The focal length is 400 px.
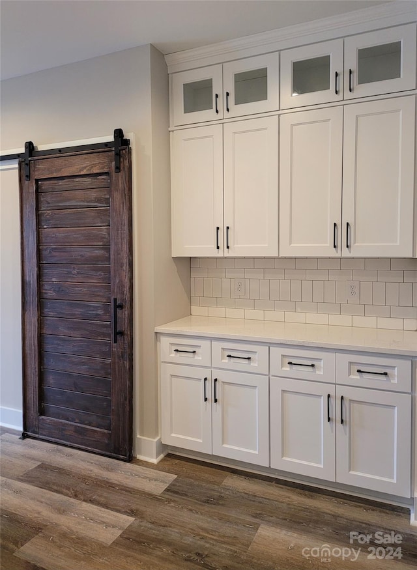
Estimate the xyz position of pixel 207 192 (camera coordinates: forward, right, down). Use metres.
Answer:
(2.89, -0.01, -0.67)

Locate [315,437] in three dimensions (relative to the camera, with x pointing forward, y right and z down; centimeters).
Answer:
(240, 65, 92)

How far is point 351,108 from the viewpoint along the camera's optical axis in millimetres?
2451

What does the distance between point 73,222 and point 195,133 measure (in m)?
1.12

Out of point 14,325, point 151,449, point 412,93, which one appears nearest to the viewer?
point 412,93

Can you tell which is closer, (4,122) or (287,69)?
(287,69)

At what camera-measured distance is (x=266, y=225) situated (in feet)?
8.92

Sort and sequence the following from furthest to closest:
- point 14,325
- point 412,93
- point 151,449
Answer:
1. point 14,325
2. point 151,449
3. point 412,93

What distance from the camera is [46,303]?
10.2 feet

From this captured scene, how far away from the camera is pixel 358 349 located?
2242mm

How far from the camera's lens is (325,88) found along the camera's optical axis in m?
2.52

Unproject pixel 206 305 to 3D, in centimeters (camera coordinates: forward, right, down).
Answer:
(329, -1, 17)

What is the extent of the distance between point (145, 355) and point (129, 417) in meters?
0.45

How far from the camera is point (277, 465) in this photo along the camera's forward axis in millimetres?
2504

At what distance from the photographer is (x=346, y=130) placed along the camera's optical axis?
8.11 ft

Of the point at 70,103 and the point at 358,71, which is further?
the point at 70,103

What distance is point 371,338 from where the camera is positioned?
2406mm

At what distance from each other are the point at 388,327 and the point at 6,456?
9.47 feet

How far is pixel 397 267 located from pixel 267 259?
2.98ft

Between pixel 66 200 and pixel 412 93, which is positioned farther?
pixel 66 200

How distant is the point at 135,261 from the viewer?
2.82 meters

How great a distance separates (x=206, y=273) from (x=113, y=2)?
6.25 feet

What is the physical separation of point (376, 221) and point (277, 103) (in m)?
1.02
